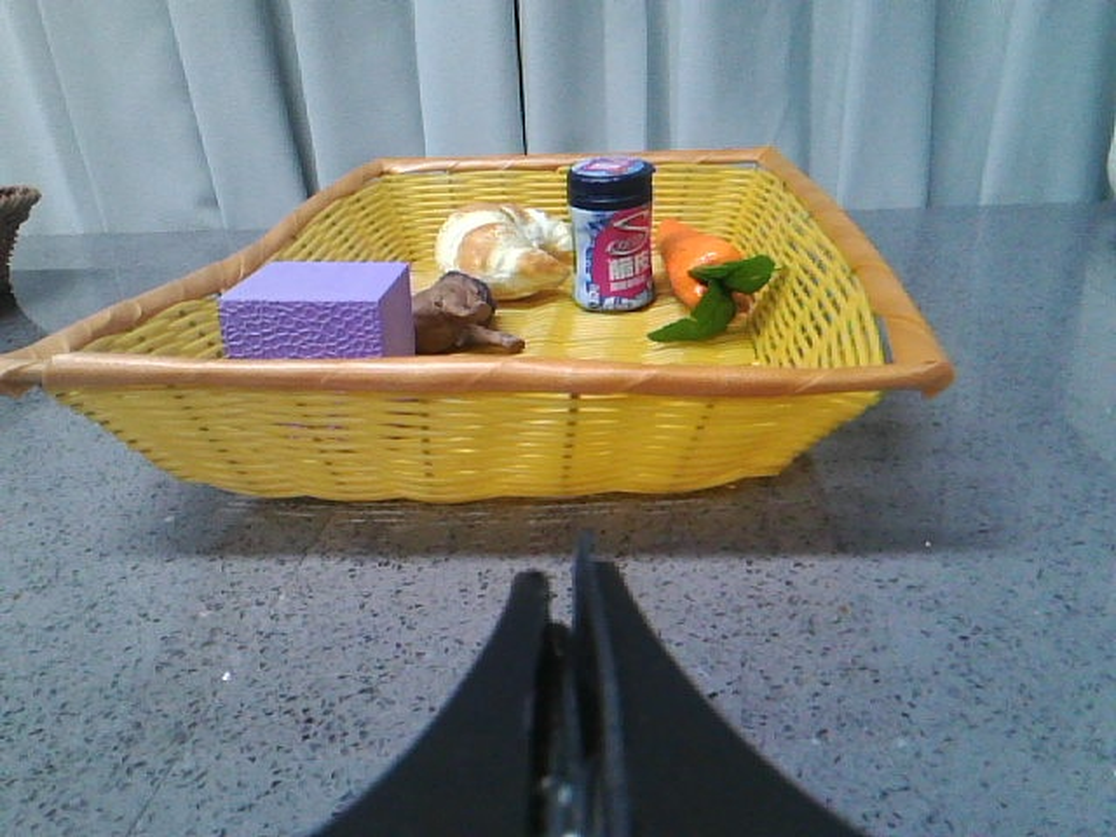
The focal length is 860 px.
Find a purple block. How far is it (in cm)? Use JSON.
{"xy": [297, 309], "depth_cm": 31.6}
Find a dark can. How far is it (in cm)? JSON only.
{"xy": [605, 187], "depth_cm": 45.9}
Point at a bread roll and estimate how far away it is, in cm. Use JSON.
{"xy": [510, 244], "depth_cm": 49.9}
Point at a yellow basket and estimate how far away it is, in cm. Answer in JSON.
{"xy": [602, 408], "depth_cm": 25.2}
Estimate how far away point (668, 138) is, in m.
0.739
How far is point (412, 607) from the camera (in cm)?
26.9
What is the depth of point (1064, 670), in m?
0.229
